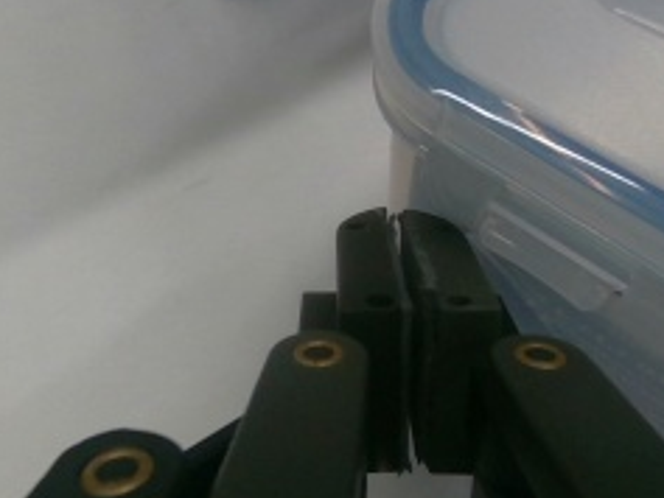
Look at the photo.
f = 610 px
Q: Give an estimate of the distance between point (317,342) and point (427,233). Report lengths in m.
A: About 0.031 meters.
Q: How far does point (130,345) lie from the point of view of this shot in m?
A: About 0.132 meters.
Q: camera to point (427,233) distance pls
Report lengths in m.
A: About 0.100 meters.
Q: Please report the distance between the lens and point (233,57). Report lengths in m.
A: About 0.168 meters.
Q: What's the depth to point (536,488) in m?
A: About 0.061 meters.
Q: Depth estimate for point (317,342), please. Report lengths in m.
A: About 0.080 meters.
